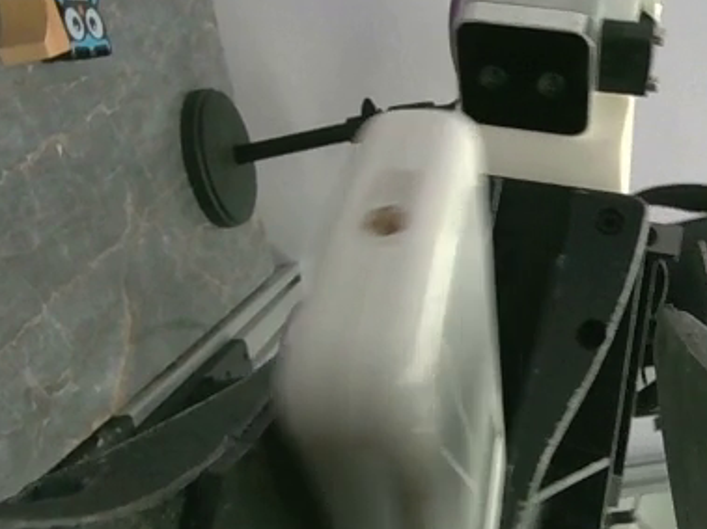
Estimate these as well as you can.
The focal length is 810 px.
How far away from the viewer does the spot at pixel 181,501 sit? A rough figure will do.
8 cm or so.
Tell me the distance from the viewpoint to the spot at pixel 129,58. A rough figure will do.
Roughly 58 cm.
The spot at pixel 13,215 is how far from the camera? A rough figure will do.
44 cm, roughly.
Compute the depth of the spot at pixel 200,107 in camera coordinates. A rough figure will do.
66 cm from the camera.
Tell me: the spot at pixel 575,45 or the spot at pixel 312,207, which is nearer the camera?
The spot at pixel 575,45 is closer.
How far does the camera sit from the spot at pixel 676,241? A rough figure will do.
About 23 cm from the camera.
